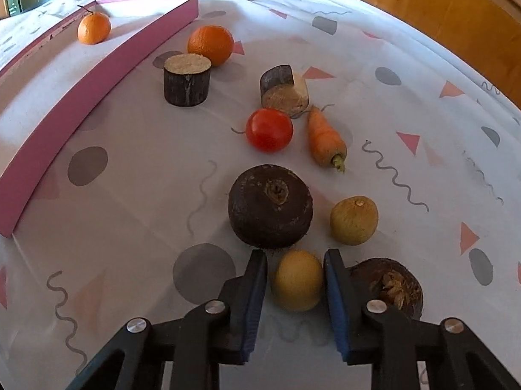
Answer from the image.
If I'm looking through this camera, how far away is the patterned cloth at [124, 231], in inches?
4.4 inches
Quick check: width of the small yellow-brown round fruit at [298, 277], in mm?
21 millimeters
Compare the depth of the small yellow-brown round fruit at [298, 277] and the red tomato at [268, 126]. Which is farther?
the red tomato
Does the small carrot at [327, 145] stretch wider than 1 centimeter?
yes
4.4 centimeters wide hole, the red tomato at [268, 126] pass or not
yes
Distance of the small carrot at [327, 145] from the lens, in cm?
15.5 centimeters
